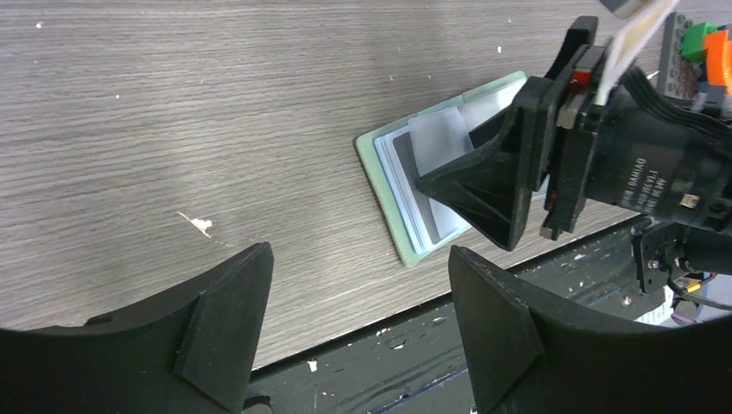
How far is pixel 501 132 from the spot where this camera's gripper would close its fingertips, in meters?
0.092

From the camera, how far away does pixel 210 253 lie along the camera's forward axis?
8.87 inches

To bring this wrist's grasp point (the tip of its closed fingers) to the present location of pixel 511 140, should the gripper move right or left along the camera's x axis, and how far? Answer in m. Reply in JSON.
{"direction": "right", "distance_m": 0.074}

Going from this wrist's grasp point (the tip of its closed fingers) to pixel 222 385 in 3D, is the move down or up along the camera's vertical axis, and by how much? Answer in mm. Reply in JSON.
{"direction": "down", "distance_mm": 29}

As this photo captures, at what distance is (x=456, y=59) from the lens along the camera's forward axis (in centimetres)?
30.0

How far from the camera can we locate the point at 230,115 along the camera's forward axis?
8.96 inches

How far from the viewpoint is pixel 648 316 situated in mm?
429

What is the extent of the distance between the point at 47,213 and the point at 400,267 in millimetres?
217

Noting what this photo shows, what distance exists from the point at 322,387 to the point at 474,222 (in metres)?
0.154

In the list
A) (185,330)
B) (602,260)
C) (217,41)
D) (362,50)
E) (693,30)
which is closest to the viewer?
(185,330)

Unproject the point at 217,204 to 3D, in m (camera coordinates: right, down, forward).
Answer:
(-0.090, -0.002, 0.226)

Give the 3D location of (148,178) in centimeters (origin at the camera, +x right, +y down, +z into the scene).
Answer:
(-12.3, -1.7, 21.0)

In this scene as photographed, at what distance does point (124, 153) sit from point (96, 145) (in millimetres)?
14

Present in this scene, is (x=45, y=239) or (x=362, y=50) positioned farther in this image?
(x=362, y=50)

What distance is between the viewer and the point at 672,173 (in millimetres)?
164

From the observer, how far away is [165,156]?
21.3 centimetres

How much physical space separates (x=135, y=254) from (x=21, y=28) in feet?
0.410

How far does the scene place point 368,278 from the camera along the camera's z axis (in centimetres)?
27.3

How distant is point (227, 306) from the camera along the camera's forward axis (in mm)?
103

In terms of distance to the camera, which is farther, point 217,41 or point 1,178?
point 217,41

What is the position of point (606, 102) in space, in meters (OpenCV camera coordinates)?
(0.106, -0.047, 0.163)

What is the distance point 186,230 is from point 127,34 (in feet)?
0.370

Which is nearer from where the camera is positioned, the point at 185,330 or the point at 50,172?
the point at 185,330

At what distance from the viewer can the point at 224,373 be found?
0.332 feet

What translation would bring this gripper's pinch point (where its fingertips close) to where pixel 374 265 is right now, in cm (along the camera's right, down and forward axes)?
(0.9, 2.4, 12.5)

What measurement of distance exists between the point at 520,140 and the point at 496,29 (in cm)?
18.4

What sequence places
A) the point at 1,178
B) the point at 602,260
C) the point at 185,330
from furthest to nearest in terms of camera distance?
the point at 602,260 > the point at 1,178 > the point at 185,330
